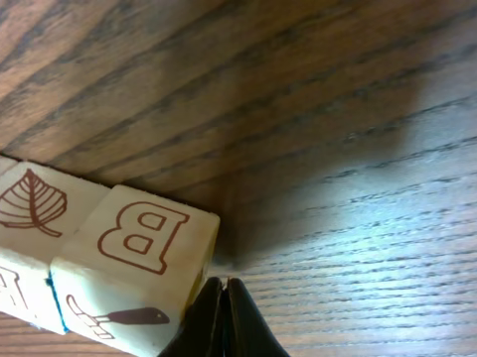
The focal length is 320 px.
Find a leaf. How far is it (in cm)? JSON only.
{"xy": [31, 203], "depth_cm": 8.4}
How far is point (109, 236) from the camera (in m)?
0.08
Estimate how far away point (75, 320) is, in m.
0.08
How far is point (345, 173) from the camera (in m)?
0.07
